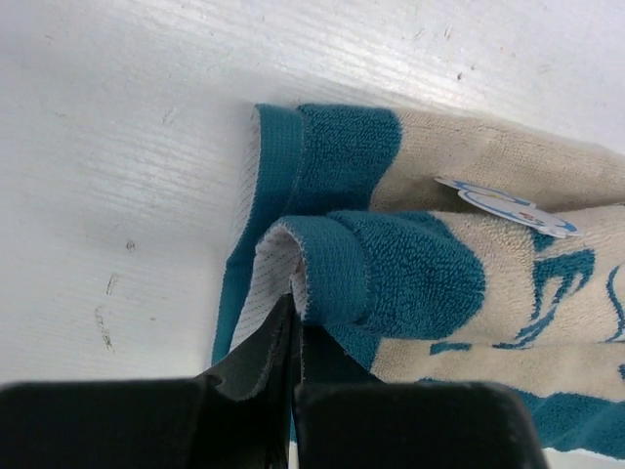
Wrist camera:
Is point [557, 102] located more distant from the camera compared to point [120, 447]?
yes
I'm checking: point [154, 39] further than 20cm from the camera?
no
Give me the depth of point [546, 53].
roughly 16.5cm
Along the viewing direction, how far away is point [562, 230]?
roughly 14.4cm
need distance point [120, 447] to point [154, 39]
roughly 15.3cm
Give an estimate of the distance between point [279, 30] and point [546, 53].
roughly 11.6cm
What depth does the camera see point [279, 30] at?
roughly 14.8cm
